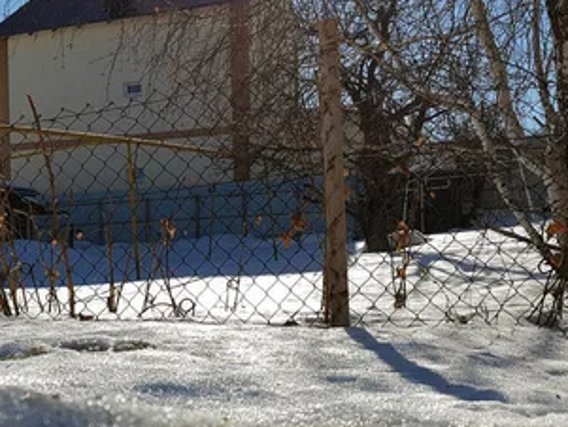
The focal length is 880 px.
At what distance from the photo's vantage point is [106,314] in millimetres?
5071

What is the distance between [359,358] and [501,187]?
3318 millimetres

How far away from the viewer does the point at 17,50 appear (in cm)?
2114

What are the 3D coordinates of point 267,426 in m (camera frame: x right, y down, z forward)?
(-0.03, 0.38, 1.55)

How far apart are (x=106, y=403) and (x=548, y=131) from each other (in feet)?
13.9

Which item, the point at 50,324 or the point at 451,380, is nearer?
the point at 451,380

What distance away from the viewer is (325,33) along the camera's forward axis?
3.66 metres

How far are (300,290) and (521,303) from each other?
253 cm

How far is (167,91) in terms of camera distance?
1686 centimetres

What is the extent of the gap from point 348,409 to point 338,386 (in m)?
0.41

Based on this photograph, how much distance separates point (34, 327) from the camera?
300 cm

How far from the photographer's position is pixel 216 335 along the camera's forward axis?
9.32ft

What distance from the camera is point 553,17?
548cm

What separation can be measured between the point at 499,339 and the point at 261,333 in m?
0.86

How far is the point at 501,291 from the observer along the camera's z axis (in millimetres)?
5233

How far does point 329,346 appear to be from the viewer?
9.07 feet

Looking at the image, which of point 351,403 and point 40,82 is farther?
point 40,82

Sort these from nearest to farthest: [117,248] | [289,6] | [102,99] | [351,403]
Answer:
[351,403], [289,6], [117,248], [102,99]

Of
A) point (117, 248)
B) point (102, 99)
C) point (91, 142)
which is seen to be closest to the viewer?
point (91, 142)

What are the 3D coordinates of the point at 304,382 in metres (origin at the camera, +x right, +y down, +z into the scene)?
(0.05, 0.41, 2.13)

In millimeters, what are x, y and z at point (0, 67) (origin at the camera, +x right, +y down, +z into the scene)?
(-6683, -3436, 21051)

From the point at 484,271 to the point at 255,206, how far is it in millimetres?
6654
